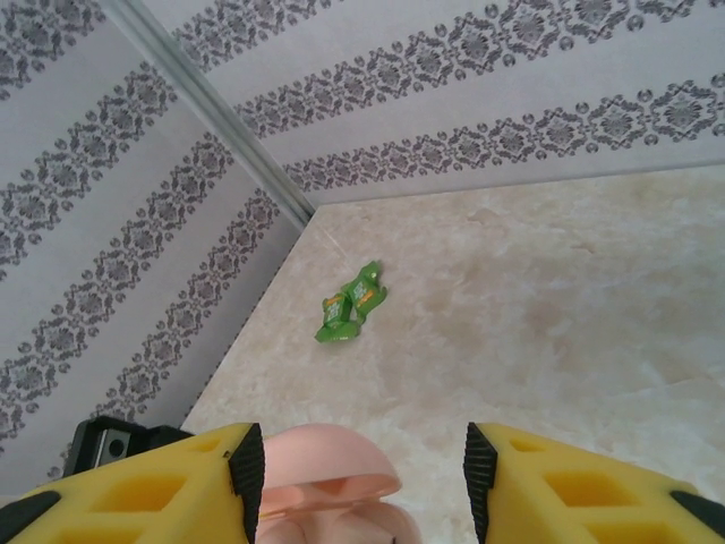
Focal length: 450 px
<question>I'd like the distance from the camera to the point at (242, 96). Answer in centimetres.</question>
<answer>About 72.2 centimetres.</answer>
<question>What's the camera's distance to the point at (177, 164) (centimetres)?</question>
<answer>About 72.1 centimetres.</answer>
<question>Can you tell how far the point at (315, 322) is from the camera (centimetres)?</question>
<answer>About 66.5 centimetres.</answer>
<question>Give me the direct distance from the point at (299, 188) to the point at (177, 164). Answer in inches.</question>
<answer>About 9.1 inches.</answer>
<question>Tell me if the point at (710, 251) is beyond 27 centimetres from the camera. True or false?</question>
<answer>True.</answer>
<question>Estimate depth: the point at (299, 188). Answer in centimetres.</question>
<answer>About 86.7 centimetres.</answer>
